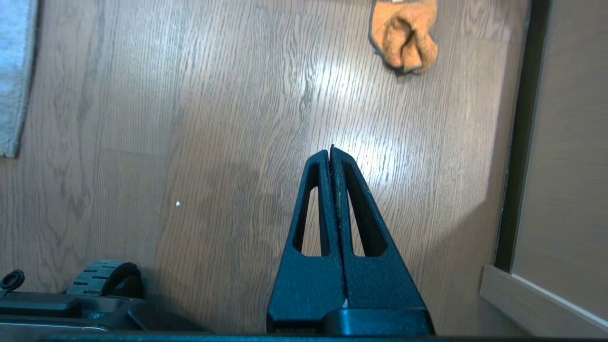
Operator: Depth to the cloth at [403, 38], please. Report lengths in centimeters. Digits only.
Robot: 52.8
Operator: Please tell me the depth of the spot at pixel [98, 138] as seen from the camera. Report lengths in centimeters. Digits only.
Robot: 57.4
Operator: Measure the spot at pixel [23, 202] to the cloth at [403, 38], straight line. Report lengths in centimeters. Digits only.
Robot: 76.3
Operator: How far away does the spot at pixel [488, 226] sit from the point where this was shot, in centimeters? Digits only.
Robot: 57.2
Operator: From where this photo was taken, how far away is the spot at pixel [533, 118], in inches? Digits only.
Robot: 20.7
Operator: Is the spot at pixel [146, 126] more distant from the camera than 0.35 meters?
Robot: Yes.
